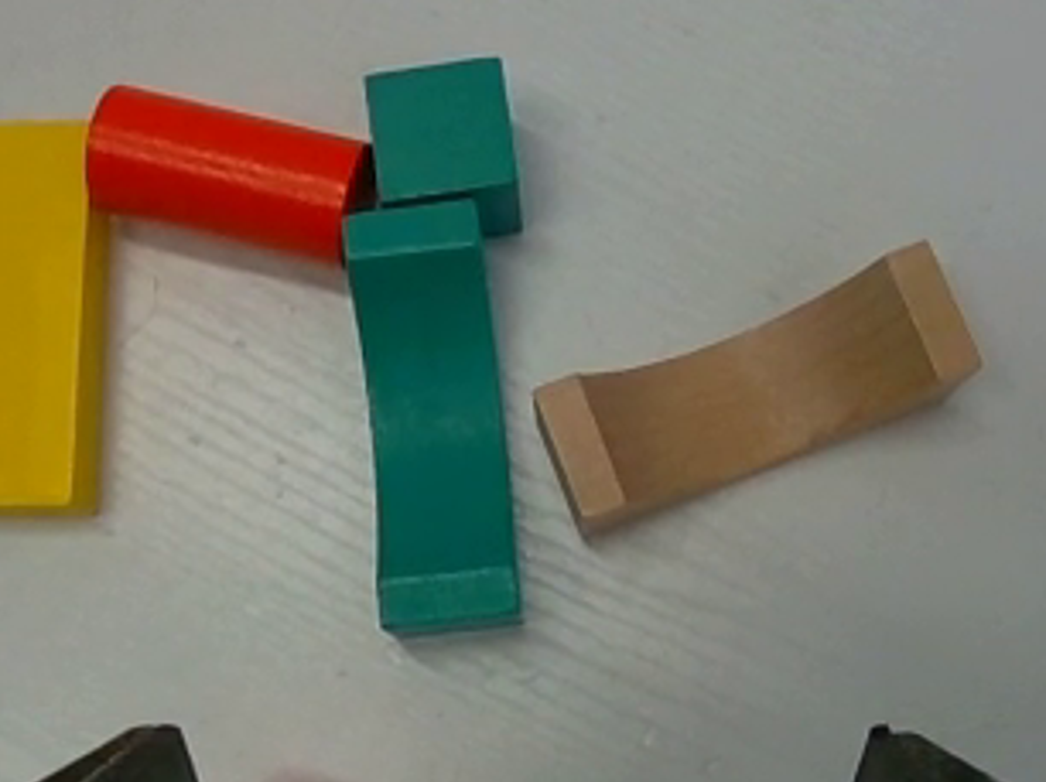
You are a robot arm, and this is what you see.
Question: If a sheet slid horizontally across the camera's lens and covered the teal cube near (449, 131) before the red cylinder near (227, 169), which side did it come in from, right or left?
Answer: Right

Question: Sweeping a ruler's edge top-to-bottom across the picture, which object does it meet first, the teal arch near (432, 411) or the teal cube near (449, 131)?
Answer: The teal cube

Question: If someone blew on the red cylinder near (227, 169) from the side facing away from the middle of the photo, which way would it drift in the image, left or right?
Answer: Right

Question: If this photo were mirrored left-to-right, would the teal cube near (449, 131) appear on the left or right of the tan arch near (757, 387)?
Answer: Right

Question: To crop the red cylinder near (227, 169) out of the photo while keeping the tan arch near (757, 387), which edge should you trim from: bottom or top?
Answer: Top

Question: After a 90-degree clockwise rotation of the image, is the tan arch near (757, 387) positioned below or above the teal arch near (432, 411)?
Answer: Below

